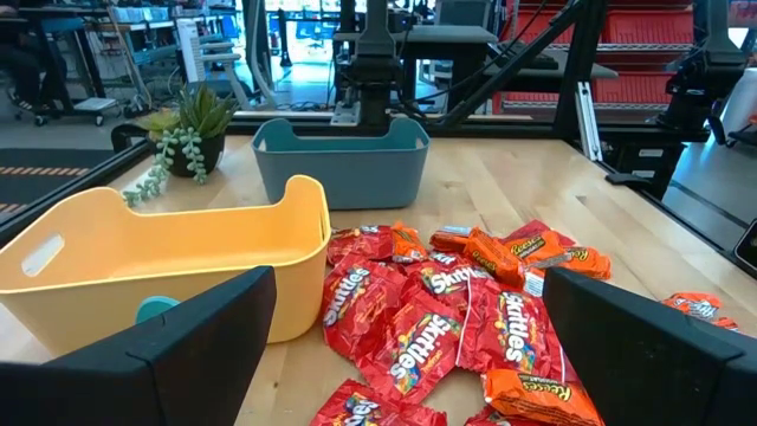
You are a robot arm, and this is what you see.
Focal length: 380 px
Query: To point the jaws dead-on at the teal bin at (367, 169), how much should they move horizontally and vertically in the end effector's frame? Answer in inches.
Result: 1.1 inches left, 1.6 inches down
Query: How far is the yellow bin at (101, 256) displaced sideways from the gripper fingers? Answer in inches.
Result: 9.8 inches left
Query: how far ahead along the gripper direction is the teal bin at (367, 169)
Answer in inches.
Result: 12.7 inches
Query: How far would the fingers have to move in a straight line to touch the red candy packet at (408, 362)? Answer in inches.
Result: 6.4 inches
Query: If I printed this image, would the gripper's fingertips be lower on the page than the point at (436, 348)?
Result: no
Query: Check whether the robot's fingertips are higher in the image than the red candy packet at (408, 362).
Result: yes
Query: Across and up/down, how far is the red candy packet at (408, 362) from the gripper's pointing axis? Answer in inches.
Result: 0.3 inches right, 4.8 inches down
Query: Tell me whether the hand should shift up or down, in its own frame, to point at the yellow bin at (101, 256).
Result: down
